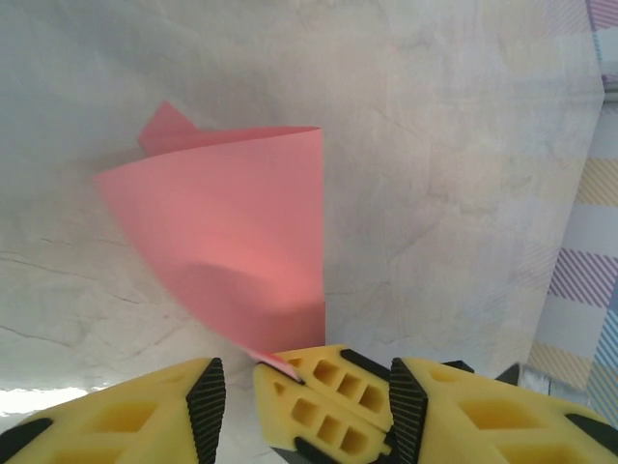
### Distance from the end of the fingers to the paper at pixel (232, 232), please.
Close to 9.5 cm.

